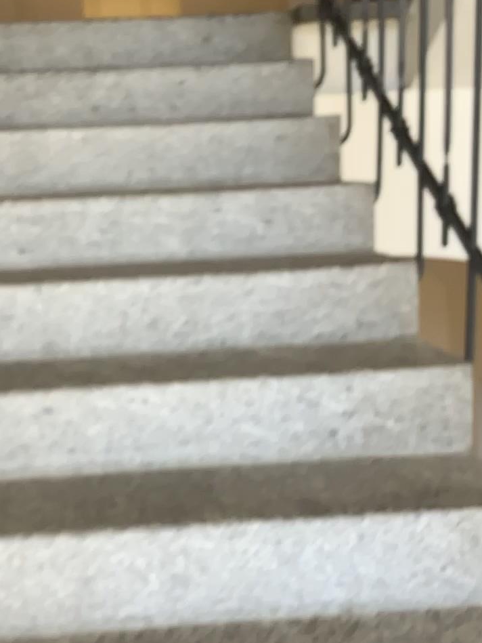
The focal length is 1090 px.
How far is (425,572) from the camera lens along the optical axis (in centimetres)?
170

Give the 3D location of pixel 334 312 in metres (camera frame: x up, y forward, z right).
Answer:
(0.01, 1.95, 0.16)

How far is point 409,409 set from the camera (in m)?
1.96

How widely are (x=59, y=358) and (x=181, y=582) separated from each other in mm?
450

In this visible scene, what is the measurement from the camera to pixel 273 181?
2285 millimetres

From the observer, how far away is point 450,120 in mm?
2128

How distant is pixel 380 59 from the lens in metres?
2.27

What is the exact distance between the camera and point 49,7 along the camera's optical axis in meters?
2.31

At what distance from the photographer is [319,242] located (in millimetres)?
2104

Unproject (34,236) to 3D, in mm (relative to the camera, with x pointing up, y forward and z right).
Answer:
(147, 1870, -357)

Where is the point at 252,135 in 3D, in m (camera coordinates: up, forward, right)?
(0.40, 2.38, 0.03)

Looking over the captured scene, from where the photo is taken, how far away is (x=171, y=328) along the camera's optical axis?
74.1 inches

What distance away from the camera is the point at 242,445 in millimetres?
1963
